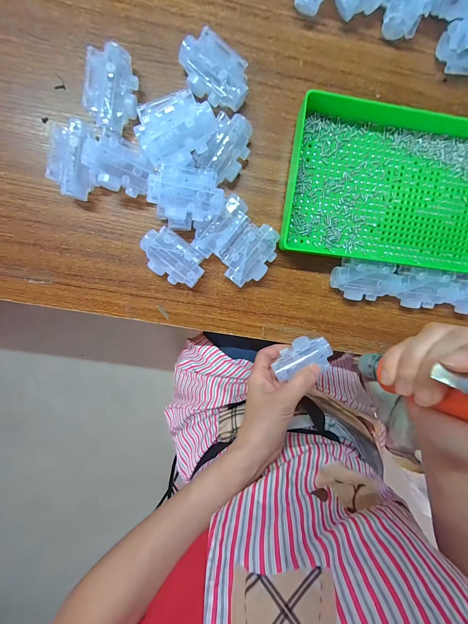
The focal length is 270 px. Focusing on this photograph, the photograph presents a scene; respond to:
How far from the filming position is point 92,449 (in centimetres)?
141.4

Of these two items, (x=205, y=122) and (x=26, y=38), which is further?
(x=26, y=38)

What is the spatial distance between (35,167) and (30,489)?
1578mm

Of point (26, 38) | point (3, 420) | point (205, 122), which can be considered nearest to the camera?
point (205, 122)

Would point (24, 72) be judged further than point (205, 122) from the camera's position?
Yes

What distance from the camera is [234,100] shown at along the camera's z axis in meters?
0.265

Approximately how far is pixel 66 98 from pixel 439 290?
0.448 m

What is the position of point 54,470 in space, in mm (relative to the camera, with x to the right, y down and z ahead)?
(-884, 781, 1307)

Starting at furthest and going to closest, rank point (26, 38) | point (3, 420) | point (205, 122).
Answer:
point (3, 420) → point (26, 38) → point (205, 122)

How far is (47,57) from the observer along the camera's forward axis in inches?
10.36

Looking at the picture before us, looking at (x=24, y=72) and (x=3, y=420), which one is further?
(x=3, y=420)

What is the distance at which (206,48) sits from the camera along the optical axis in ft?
0.809

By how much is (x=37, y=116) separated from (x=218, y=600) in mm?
430

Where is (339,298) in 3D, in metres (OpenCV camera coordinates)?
(0.127, -0.017, 0.321)

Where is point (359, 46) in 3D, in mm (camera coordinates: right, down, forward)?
(133, -281, 280)

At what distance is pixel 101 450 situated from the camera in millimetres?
1447

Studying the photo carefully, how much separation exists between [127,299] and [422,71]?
0.409 m

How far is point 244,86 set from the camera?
0.260 metres

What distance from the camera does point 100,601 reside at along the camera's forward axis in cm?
22.6

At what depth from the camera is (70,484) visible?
1343mm

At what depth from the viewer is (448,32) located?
0.878ft

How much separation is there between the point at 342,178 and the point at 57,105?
0.999 feet

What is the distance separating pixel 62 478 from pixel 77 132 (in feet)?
5.354
